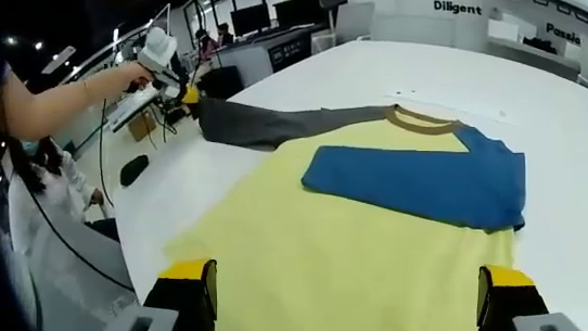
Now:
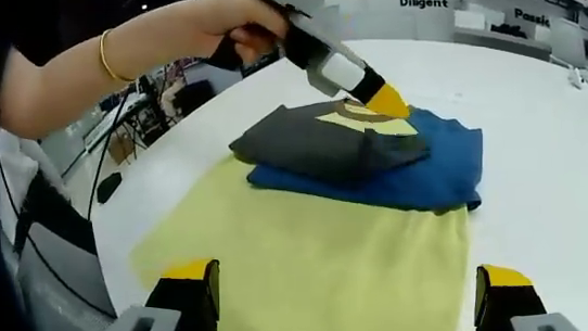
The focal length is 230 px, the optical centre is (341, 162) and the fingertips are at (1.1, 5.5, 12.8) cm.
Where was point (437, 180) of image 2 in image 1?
[487, 200]
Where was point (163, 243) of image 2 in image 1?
[202, 237]
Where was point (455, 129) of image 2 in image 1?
[501, 151]
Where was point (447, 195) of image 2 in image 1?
[496, 217]
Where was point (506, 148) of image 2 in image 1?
[544, 172]
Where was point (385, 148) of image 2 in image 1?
[437, 163]
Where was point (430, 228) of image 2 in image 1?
[481, 246]
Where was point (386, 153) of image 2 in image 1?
[439, 169]
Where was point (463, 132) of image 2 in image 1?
[508, 155]
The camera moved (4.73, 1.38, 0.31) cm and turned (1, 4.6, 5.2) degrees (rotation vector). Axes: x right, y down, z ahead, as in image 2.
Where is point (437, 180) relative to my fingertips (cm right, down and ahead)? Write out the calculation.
Match in image 1: (487, 200)
Lens distortion: too large to triangulate
Depth ≈ 22.8 cm
Right of the camera ≈ 10.1 cm
Down from the camera ≈ 2.0 cm
Offset = (right, down, depth) - fingertips = (10.1, 2.0, 22.8) - (1.1, 5.5, 12.8) = (9.0, -3.5, 10.0) cm
Would closing now pinch that exact spot? no
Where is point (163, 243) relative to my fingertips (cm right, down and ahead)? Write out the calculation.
Match in image 1: (202, 237)
Lens distortion: too large to triangulate
Depth ≈ 21.7 cm
Right of the camera ≈ -23.3 cm
Down from the camera ≈ 10.6 cm
Offset = (right, down, depth) - fingertips = (-23.3, 10.6, 21.7) - (1.1, 5.5, 12.8) = (-24.4, 5.1, 8.9) cm
Would closing now pinch that exact spot? no
